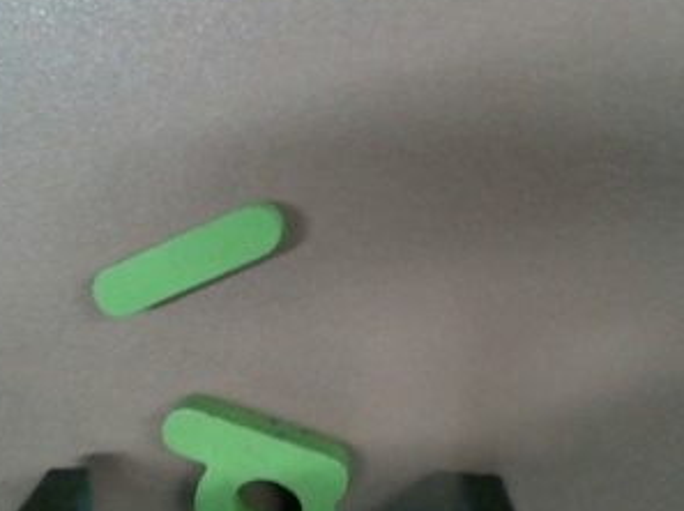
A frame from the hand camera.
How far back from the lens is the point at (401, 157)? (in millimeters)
147 millimeters
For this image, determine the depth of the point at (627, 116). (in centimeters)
14.4 centimeters
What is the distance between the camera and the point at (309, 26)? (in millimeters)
143 millimeters
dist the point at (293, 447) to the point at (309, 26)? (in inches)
2.7 inches
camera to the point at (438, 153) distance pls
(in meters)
0.146 meters
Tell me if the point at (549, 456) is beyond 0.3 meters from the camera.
No
